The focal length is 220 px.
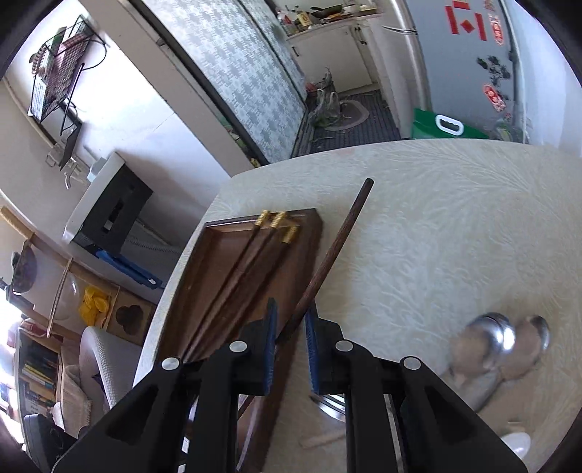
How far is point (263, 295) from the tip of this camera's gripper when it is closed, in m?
0.10

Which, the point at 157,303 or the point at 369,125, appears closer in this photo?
the point at 157,303

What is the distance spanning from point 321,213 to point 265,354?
205 mm

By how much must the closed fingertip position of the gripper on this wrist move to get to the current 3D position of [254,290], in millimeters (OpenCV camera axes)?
(-38, 10, 94)

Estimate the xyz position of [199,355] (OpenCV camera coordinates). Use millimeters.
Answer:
(-101, 122, 211)

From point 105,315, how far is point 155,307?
311 millimetres

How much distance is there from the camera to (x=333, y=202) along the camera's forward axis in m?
0.26

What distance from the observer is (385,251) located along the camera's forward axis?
0.647 feet

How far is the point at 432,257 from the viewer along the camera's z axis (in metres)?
0.17

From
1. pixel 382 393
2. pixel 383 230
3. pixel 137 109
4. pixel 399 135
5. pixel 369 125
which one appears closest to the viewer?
pixel 382 393

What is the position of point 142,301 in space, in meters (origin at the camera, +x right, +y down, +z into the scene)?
(-0.799, 0.304, 0.985)

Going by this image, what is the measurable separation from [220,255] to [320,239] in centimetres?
13.6

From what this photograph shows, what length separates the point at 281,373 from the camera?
0.545 ft

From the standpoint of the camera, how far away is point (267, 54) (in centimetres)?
102.3

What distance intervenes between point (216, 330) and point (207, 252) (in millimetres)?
122

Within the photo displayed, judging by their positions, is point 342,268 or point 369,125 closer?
point 342,268

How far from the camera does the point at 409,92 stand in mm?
740

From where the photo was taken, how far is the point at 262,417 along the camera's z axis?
0.453 ft

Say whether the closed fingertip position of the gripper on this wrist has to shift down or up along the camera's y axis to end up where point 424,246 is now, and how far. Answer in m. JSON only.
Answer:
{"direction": "up", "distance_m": 0.036}

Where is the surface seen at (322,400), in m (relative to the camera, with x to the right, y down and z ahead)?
(0.026, 0.127, 0.150)

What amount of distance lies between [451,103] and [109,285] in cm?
163.2

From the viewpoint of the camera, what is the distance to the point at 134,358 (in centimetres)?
63.8

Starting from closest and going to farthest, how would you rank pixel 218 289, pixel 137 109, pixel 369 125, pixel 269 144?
pixel 218 289, pixel 137 109, pixel 269 144, pixel 369 125

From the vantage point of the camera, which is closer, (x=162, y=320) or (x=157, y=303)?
(x=162, y=320)

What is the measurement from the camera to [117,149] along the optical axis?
59.3 centimetres

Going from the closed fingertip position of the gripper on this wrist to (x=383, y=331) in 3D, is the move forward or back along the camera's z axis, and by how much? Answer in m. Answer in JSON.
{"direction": "forward", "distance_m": 0.031}

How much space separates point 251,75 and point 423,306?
118.9 cm
